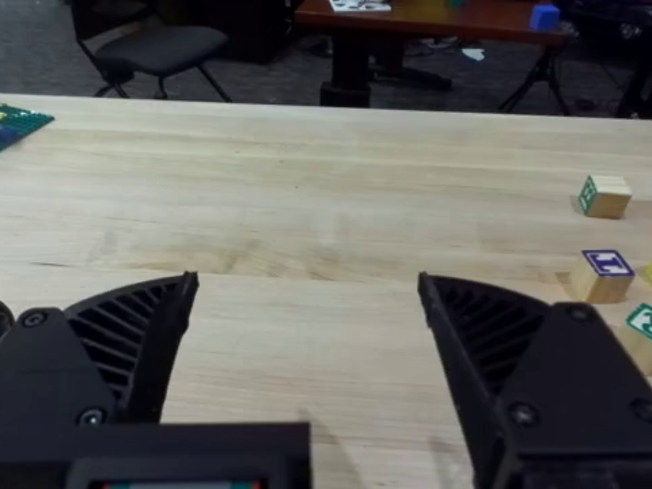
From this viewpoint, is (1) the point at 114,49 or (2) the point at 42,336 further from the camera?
(1) the point at 114,49

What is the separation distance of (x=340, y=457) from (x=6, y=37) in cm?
388.8

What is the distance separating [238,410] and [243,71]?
2854mm

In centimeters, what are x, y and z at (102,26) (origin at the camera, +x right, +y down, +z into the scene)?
(-91.9, -89.8, 198.8)

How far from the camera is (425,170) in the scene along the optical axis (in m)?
0.54

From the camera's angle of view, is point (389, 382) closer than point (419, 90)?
Yes

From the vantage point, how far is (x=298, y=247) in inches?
17.05

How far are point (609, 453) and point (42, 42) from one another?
3824 mm

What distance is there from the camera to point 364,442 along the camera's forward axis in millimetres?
302

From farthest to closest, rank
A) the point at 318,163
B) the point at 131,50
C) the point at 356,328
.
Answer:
the point at 131,50, the point at 318,163, the point at 356,328

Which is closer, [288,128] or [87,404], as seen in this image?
[87,404]

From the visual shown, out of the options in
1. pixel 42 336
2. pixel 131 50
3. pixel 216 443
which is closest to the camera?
pixel 216 443

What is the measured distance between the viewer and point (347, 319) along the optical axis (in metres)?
0.37

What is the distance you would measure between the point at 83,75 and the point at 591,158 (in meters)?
2.90

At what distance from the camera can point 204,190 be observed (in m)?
0.49

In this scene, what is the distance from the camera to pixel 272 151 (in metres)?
0.55

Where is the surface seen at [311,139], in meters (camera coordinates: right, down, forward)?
(-0.017, -0.123, 0.578)

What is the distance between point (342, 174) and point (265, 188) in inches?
3.32

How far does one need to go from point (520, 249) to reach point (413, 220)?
0.10 meters

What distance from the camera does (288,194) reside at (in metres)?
0.49

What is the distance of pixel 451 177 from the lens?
52.7 centimetres

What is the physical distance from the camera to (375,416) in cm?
31.6

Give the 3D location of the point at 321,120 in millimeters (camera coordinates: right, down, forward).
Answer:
(-6, -155, 615)
